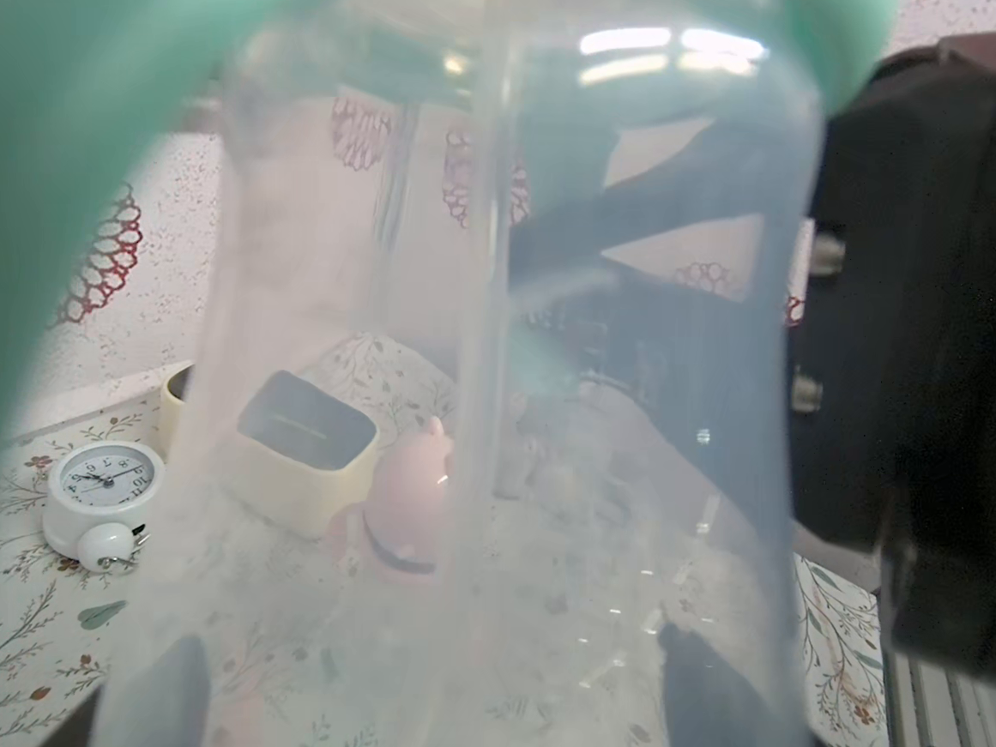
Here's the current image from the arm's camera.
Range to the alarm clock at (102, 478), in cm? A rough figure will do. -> approx. 45 cm
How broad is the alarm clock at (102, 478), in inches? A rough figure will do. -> approx. 3 in
